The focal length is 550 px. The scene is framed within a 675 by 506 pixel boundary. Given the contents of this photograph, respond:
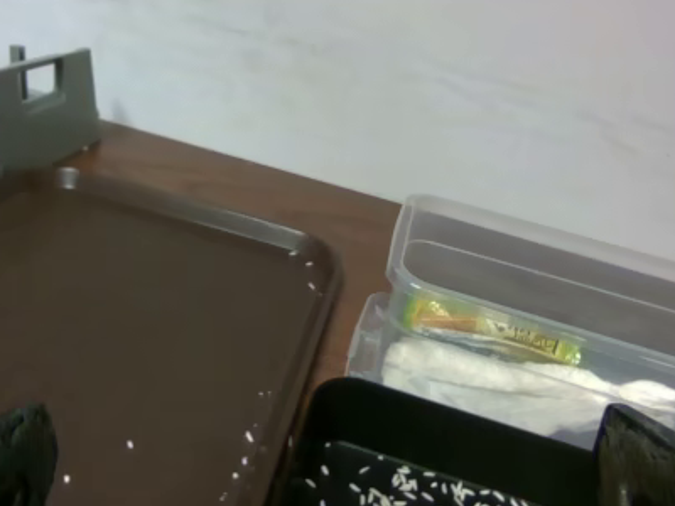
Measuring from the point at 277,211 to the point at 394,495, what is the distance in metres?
0.311

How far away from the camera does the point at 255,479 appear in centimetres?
27.6

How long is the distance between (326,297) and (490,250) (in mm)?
124

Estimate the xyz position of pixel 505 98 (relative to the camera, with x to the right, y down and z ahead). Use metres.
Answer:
(0.164, -0.152, 0.543)

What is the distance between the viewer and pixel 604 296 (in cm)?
38.3

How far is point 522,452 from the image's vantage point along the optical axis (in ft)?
0.967

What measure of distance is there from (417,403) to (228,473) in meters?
0.105

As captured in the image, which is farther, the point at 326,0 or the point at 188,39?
the point at 188,39

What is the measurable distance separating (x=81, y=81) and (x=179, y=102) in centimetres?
10.9

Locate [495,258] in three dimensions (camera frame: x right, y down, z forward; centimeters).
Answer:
(10.9, 0.4, 38.4)

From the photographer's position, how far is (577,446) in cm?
31.2

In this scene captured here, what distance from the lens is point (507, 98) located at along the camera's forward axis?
54.2cm

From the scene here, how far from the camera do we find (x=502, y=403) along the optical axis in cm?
32.8

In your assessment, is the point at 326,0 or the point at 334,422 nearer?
the point at 334,422

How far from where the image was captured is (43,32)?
610 mm

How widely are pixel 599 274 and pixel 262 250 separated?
25.9cm

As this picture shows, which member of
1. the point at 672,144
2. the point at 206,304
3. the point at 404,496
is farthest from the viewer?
the point at 672,144

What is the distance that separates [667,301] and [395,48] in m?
0.332

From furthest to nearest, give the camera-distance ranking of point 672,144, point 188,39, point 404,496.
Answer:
point 188,39, point 672,144, point 404,496

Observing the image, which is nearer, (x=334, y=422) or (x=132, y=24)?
(x=334, y=422)

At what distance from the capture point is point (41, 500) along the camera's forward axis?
0.287 ft

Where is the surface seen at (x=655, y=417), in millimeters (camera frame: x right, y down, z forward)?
(201, 104, 351)

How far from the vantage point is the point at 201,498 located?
0.855 ft
